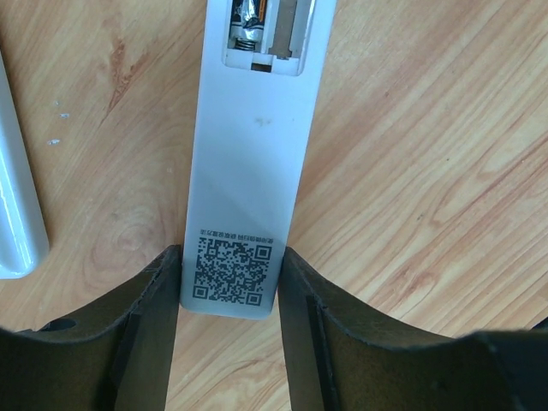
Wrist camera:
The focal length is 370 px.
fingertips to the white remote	5 centimetres.
